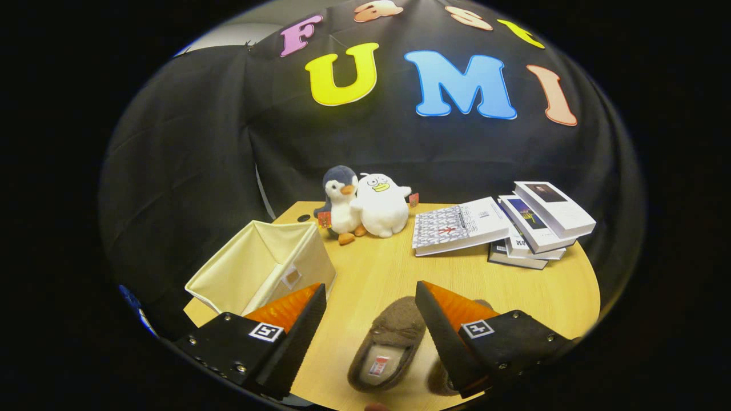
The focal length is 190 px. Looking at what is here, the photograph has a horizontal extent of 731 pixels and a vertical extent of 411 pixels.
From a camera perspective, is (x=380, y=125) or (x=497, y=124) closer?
(x=497, y=124)

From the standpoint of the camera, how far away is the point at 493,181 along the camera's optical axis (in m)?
0.54

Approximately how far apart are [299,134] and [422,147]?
20.31 inches

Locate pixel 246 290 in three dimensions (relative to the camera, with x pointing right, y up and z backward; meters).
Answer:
(-0.300, -0.215, -0.343)

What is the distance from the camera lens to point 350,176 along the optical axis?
0.49 meters

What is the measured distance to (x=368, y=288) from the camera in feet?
1.25

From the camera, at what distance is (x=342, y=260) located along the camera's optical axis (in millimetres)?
476

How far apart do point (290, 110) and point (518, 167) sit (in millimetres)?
922

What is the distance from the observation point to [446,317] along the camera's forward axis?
0.09m

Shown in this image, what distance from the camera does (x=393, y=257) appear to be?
457 millimetres

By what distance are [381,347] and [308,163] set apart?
0.80 m

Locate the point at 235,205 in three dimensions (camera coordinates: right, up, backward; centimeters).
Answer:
(-71.7, 4.6, -81.1)

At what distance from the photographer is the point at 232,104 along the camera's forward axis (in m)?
0.60

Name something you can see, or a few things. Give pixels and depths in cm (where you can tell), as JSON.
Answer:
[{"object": "wooden table", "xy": [514, 291], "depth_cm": 27.3}, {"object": "white duck", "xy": [382, 204], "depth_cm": 49.4}, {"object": "grey penguin", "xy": [341, 206], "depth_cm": 50.8}, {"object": "cream fabric storage box", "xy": [268, 268], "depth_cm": 41.7}, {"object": "open book", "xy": [457, 228], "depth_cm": 41.8}, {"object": "brown slipper", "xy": [388, 342]}]

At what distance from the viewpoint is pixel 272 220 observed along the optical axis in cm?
106.8

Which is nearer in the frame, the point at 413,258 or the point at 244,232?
the point at 244,232

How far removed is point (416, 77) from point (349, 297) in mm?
737

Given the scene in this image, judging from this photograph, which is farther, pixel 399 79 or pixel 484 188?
pixel 484 188
